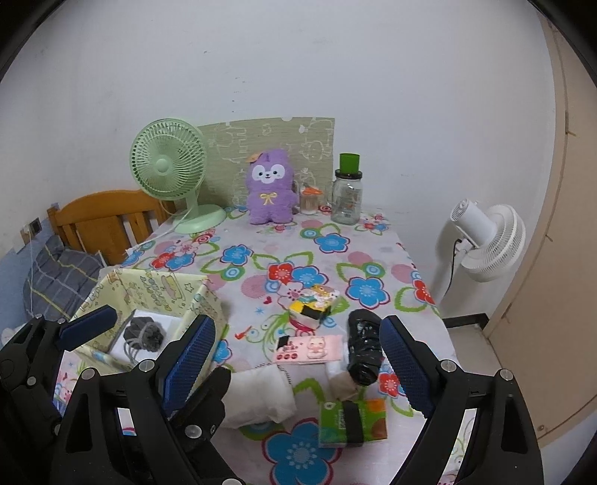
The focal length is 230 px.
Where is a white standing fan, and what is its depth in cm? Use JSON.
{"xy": [485, 239], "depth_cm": 55.1}
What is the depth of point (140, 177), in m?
0.471
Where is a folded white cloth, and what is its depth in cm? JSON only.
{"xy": [261, 396], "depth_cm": 22.1}
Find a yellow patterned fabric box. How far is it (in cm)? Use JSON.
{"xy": [164, 287], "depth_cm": 30.0}
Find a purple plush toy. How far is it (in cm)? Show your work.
Position in the image: (269, 187)
Endpoints: (248, 187), (293, 186)
Size in the image = √((293 − 248)² + (187 − 186)²) = 45 px
Actual size ≈ 12.6 cm
Depth = focal length × actual size / size in the image = 230 × 12.6 / 45 = 64.4 cm
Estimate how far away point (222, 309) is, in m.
0.368
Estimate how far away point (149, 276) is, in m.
0.295
